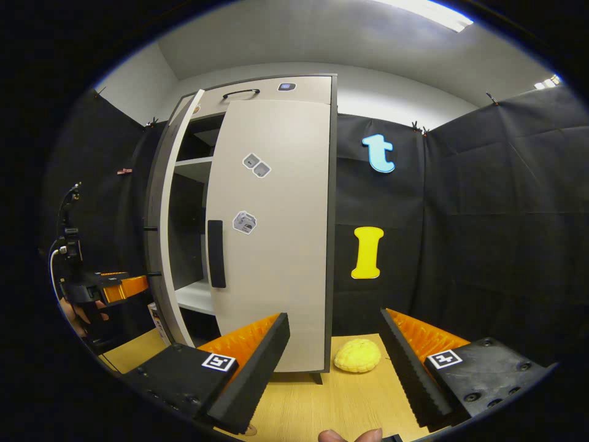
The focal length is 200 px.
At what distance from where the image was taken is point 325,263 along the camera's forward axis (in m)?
0.399

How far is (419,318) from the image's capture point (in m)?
0.875

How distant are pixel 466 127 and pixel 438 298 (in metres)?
1.114

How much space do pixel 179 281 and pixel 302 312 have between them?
465 millimetres

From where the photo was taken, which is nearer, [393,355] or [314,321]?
[393,355]

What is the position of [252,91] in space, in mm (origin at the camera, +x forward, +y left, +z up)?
(454, 145, 424)

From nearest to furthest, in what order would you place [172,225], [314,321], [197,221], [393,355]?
1. [393,355]
2. [314,321]
3. [172,225]
4. [197,221]

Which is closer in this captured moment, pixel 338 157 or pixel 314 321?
pixel 314 321

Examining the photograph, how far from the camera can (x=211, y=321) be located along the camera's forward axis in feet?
2.297

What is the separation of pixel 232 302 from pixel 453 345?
0.426 meters

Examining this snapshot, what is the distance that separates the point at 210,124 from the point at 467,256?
1.223 metres

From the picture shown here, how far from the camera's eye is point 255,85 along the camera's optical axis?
1.495ft

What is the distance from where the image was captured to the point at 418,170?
1.040 metres

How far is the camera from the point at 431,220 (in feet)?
3.127

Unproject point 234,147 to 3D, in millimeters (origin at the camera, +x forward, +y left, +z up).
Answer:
(402, 141, 184)

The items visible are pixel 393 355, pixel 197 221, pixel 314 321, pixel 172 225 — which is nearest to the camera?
pixel 393 355

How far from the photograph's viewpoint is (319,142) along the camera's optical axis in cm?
40.8

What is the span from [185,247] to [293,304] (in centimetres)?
48.5

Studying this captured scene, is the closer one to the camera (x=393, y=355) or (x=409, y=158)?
(x=393, y=355)

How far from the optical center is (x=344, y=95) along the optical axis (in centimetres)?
130.0

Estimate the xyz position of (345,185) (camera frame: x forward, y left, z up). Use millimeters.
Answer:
(1006, -264, 218)

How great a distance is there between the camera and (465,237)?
68.2cm

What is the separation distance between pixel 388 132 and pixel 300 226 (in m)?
1.100
